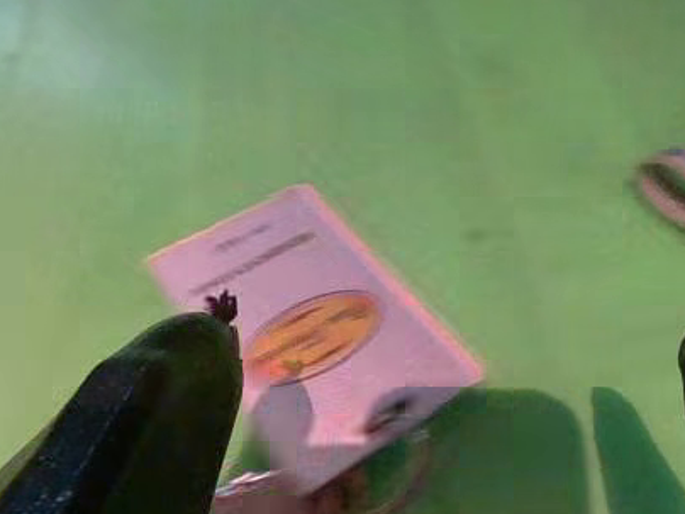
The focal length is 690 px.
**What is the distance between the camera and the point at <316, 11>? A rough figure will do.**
About 25 centimeters from the camera.

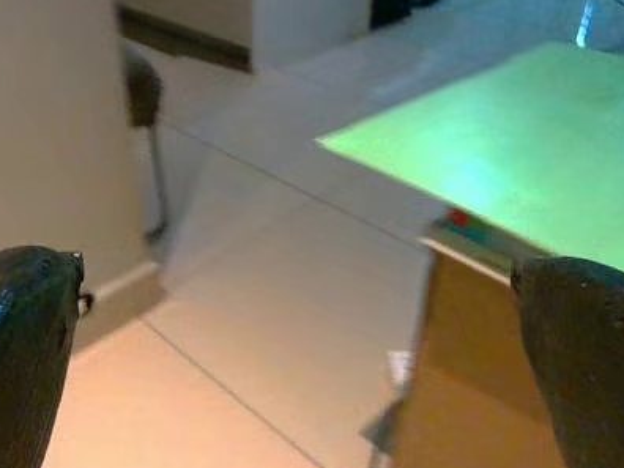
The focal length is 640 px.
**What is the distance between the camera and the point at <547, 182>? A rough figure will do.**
About 54 centimeters from the camera.

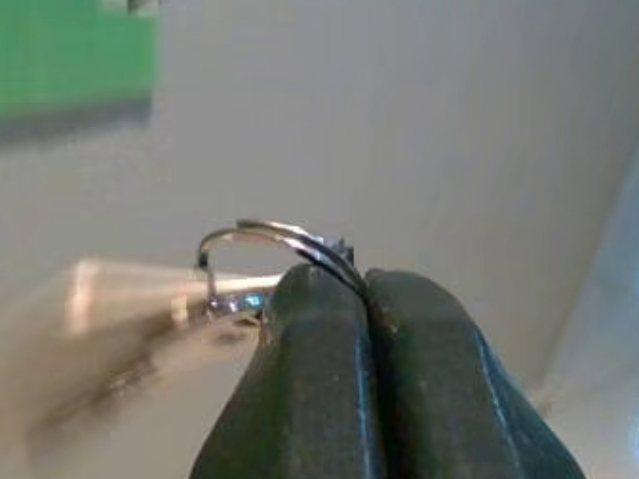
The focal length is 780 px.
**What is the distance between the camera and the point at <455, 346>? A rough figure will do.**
About 7 centimeters from the camera.

